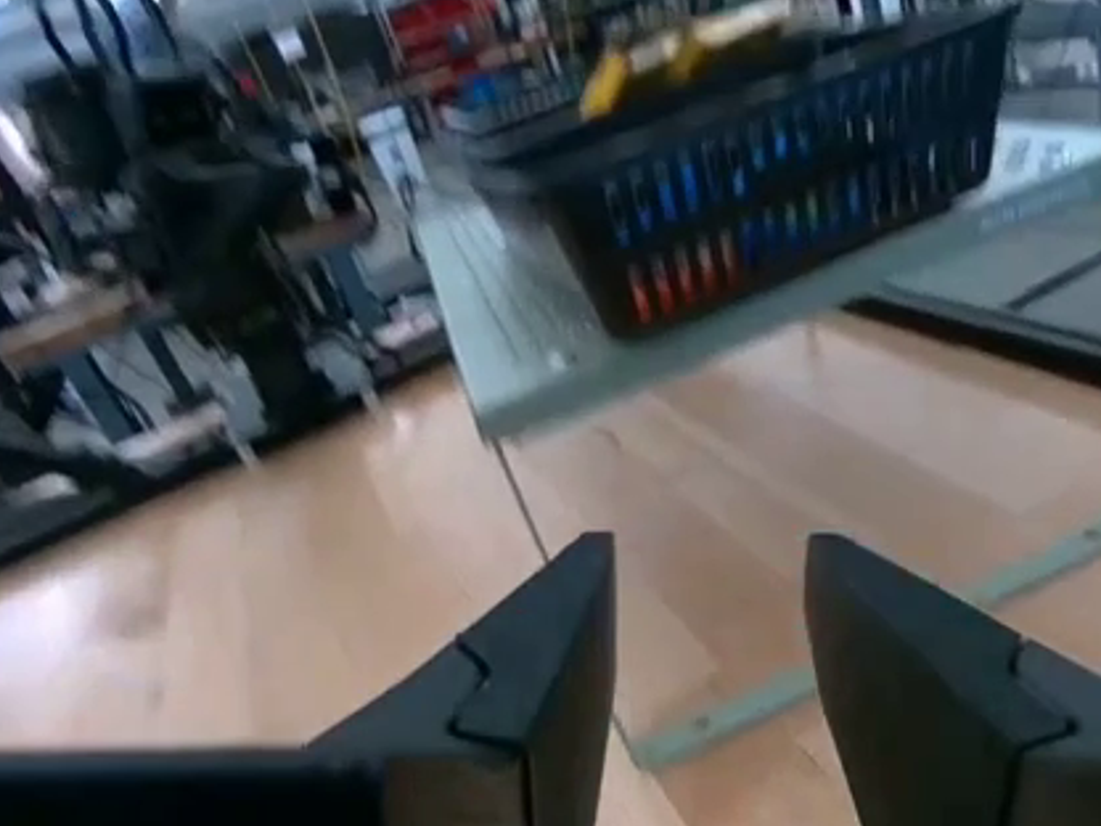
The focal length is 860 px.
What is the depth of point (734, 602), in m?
0.374
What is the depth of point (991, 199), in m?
0.260
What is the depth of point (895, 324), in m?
0.564
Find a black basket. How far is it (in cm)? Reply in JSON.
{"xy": [705, 205], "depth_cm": 22.6}
